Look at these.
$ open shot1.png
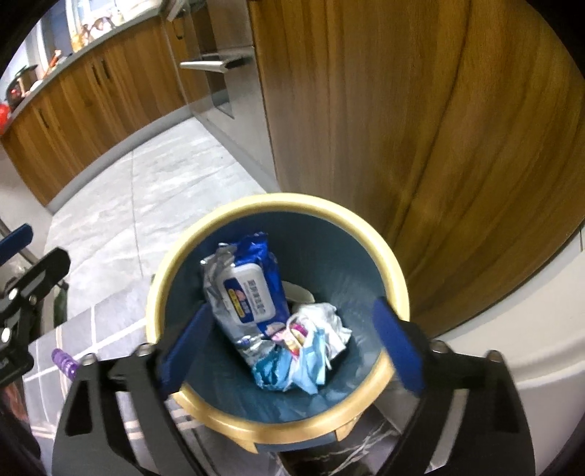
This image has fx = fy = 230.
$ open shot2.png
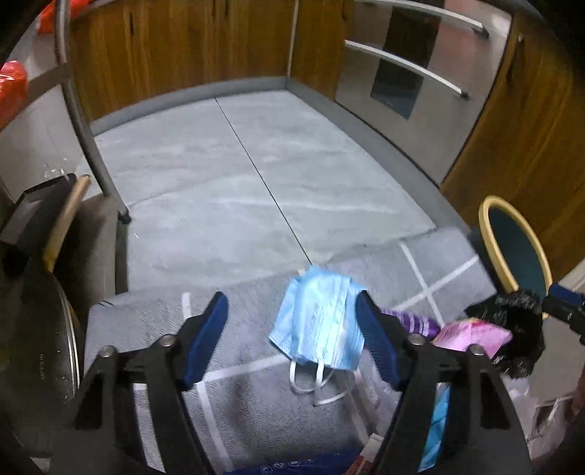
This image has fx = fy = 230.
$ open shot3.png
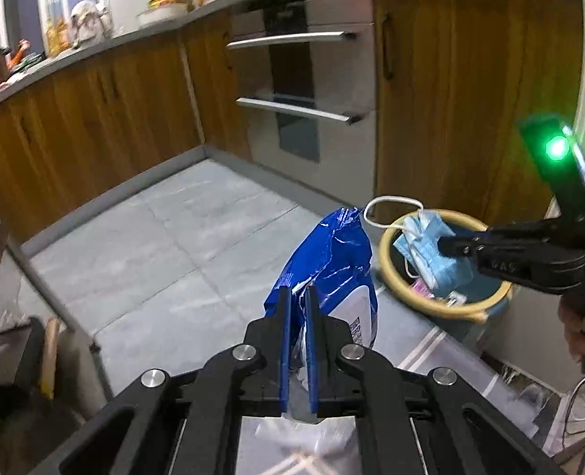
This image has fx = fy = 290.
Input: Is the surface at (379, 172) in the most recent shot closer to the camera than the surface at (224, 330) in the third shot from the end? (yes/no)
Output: No.
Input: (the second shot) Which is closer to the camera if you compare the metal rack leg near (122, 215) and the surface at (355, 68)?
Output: The metal rack leg near (122, 215).
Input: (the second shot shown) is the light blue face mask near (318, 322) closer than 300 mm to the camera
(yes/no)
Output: Yes.
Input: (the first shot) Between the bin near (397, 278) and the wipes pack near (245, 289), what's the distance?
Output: 189 mm.
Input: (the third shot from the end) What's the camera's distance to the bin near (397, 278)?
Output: 193 mm.
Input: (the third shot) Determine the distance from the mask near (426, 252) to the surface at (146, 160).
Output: 1420 mm.
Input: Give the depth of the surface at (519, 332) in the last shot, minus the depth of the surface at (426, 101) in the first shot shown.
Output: 334 mm.
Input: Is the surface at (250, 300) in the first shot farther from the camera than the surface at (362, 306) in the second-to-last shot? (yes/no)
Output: Yes.
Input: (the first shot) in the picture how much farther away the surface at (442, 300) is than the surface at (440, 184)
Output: 62 mm.
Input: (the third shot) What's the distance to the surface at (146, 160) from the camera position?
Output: 1308 mm.
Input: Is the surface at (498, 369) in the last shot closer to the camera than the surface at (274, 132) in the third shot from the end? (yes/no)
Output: No.
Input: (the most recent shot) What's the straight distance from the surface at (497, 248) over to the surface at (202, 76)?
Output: 1359 mm.
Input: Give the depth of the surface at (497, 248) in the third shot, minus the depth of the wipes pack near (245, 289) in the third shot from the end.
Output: -133 mm.
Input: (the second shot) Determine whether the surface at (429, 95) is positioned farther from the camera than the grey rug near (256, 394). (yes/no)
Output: Yes.
